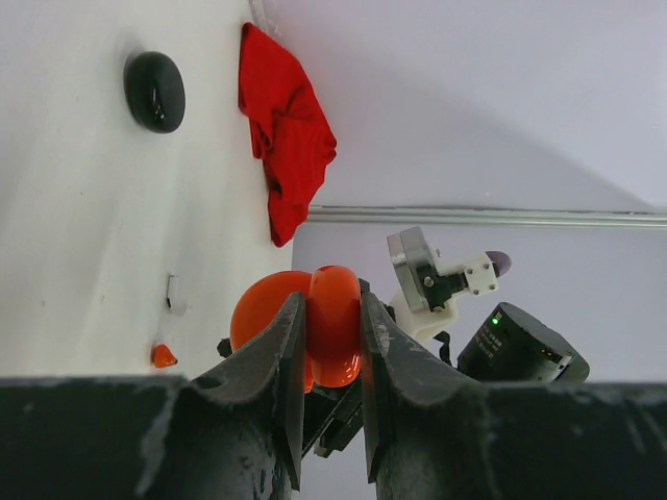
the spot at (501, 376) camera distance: 25.8 cm
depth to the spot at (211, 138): 38.4 cm
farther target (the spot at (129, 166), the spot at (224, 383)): The spot at (129, 166)
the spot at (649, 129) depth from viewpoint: 69.6 cm
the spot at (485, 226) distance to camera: 97.9 cm
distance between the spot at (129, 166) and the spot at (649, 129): 81.8 cm
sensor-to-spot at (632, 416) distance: 3.3 cm
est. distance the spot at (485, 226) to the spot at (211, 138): 76.1 cm
